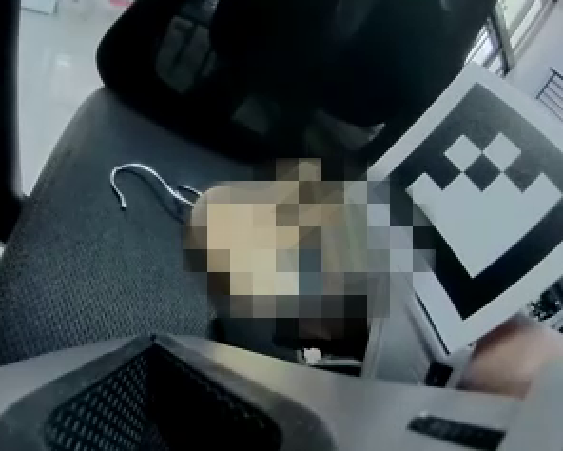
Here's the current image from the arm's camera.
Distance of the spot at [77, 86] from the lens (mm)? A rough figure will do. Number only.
944

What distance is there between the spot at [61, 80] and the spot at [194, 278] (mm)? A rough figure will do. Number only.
1296

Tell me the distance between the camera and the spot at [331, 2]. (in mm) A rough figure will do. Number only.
307

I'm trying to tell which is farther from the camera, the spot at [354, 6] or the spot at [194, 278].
spot at [354, 6]

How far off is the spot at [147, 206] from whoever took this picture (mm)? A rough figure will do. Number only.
205

